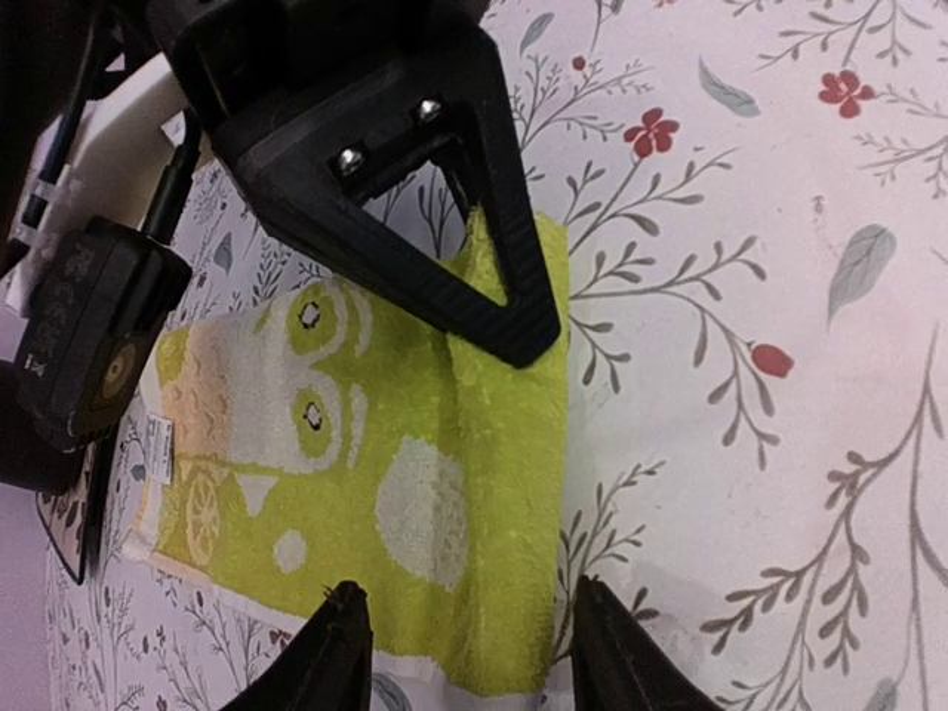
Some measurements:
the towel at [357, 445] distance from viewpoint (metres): 0.146
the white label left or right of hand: left
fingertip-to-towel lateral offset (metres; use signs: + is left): +0.034
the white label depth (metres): 0.215
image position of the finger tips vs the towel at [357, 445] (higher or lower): lower
